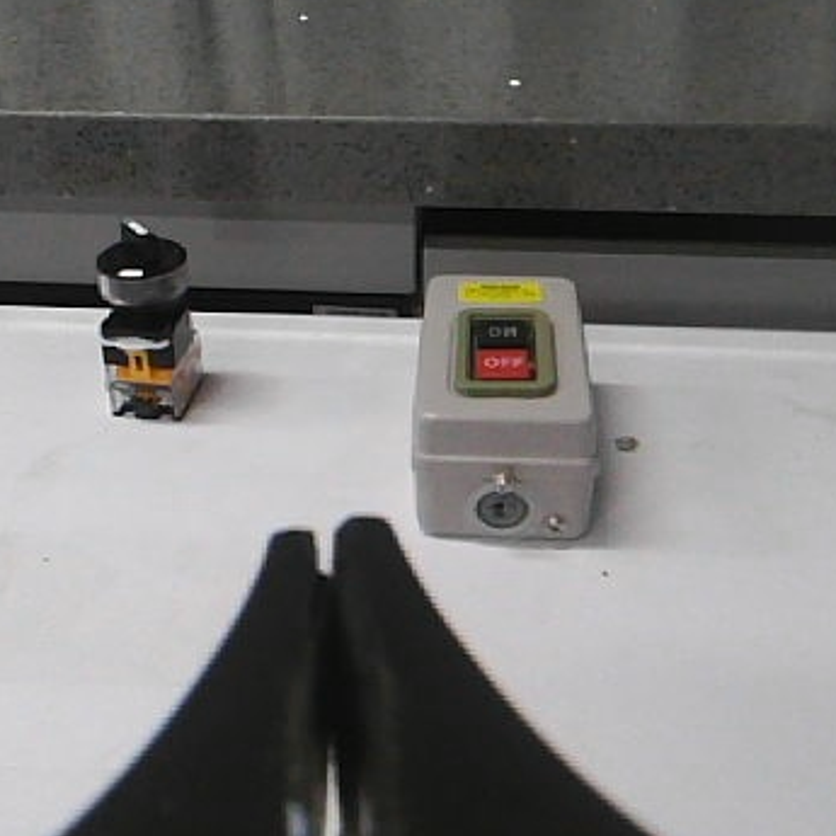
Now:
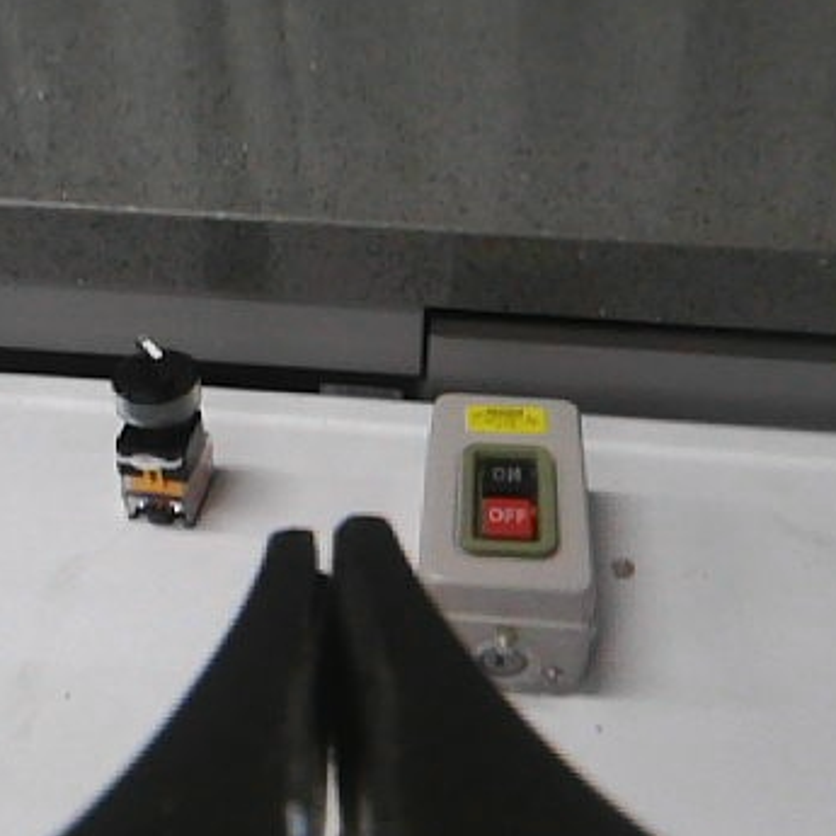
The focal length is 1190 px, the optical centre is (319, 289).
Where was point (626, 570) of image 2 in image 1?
[630, 445]
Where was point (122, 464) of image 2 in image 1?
[107, 348]
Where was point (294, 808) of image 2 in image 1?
on the gripper
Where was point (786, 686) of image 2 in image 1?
[805, 536]
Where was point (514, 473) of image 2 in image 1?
[510, 330]
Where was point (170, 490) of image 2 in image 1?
[157, 379]
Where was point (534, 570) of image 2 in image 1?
[532, 406]
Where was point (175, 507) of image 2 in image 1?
[162, 399]
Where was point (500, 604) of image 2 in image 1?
[497, 440]
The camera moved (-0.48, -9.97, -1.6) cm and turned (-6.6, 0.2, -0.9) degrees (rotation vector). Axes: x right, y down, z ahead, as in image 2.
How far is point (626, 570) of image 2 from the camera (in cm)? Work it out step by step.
In image 1: (630, 445)
Lens distortion: small
With the camera's turn undone = (630, 445) rotated by (6.6, -0.2, 0.9) degrees = (622, 312)
Parallax in y = 312 - 570 = -258 px
Pixels from centre = 312 - 289 = 23 px
Depth = (focal length * move down - pixels from centre * move ahead) / parallax = (1190 * (-9.97) - 23 * (-1.6)) / (-258) = (-11864.3 - (-36.8)) / (-258) = -11827.5 / (-258) = 45.8 cm
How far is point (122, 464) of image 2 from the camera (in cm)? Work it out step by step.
In image 1: (107, 348)
Lens distortion: small
With the camera's turn undone = (107, 348) rotated by (6.6, -0.2, 0.9) degrees = (103, 207)
Parallax in y = 207 - 464 = -257 px
Pixels from centre = 207 - 289 = -82 px
Depth = (focal length * move down - pixels from centre * move ahead) / parallax = (1190 * (-9.97) - (-82) * (-1.6)) / (-257) = (-11864.3 - 131.2) / (-257) = -11995.5 / (-257) = 46.7 cm
